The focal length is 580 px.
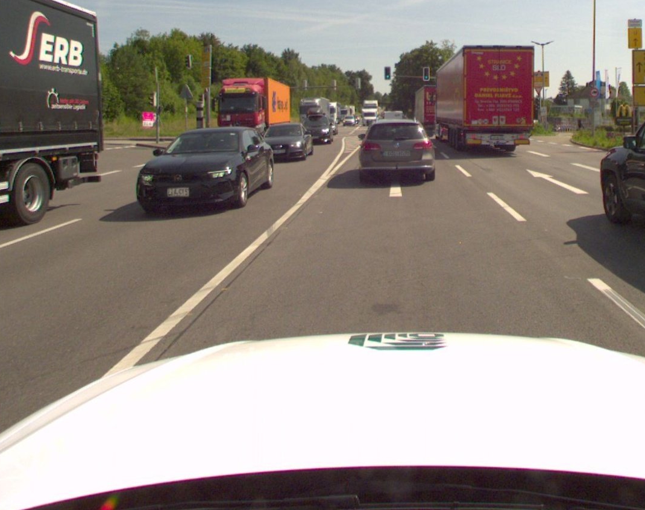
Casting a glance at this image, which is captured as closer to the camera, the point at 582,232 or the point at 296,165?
the point at 582,232

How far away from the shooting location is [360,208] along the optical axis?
391 inches

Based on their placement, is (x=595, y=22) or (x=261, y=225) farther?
(x=595, y=22)

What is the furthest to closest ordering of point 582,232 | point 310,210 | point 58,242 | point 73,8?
point 73,8 > point 310,210 > point 58,242 > point 582,232

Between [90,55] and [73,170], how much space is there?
7.89ft

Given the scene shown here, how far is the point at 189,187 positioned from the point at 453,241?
5.24m

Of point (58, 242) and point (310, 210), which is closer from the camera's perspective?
point (58, 242)

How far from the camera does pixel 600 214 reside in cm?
846

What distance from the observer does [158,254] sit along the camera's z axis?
288 inches

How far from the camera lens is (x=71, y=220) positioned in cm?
1046

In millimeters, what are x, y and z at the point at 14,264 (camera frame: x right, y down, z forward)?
(-3481, 38, 7392)

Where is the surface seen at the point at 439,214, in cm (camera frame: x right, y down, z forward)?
(184, -61, 901)

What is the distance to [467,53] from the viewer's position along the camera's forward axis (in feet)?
63.8

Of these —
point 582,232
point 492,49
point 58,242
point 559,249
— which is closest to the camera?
point 559,249

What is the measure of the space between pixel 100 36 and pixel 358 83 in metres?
57.4

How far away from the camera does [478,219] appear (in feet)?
27.7

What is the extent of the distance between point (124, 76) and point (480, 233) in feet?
193

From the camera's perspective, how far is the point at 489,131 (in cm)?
2351

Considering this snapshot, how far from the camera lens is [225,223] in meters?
9.14

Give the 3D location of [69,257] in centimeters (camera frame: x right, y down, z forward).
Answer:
(-299, -4, 766)

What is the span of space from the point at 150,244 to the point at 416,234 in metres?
3.43

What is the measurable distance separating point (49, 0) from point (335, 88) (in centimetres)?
5989

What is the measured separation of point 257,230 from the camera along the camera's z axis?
8.42 m
